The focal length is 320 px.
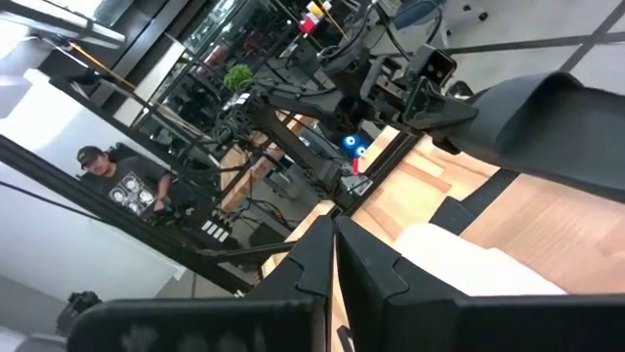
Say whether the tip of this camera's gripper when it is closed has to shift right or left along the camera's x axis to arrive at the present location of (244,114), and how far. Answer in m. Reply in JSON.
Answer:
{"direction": "left", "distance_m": 0.147}

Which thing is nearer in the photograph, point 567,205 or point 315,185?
point 567,205

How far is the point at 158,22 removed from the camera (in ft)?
14.178

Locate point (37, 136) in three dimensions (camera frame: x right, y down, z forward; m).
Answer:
(-3.264, -0.448, 3.761)

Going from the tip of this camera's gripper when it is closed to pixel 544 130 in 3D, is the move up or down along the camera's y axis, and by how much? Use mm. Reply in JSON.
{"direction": "up", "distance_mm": 57}

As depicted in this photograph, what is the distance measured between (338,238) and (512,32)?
280.7cm

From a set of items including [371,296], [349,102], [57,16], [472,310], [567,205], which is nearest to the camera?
[472,310]

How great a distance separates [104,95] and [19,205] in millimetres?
1717

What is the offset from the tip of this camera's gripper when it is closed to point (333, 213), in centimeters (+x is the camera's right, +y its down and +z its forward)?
(5.4, 9.4, 80.3)

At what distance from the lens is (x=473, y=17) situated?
111.09 inches

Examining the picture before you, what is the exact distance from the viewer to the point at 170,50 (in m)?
4.453

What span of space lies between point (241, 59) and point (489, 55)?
3.385 metres

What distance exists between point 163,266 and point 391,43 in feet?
13.893

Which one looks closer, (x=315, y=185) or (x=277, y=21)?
(x=315, y=185)

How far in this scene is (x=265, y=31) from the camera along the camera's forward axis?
457.5 centimetres

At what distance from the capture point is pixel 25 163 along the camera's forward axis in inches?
24.75

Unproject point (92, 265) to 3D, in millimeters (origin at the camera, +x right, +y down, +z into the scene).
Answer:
(-2860, 1195, 4125)

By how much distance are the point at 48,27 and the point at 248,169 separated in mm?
1907

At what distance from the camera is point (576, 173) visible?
0.251m

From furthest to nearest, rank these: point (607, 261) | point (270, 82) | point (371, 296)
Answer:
1. point (270, 82)
2. point (607, 261)
3. point (371, 296)

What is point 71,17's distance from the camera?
256.2 cm

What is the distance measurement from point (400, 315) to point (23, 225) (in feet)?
16.765

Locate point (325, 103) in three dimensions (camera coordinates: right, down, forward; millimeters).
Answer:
(25, -120, 541)

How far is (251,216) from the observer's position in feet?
6.455

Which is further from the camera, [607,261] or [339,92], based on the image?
[339,92]

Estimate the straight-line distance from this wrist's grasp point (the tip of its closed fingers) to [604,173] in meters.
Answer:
0.249

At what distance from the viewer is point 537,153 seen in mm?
280
